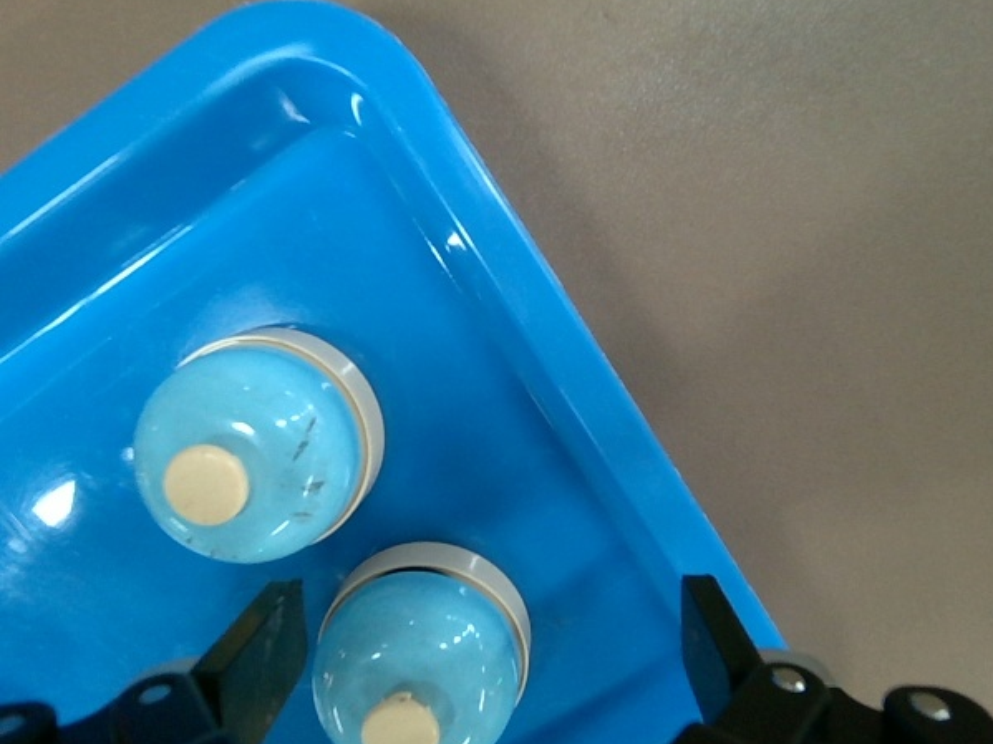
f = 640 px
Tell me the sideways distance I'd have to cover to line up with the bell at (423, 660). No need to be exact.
Left by 2 cm
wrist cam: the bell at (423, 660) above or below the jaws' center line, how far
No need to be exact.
Down by 2 cm
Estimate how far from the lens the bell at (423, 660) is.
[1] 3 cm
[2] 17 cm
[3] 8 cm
[2] 17 cm
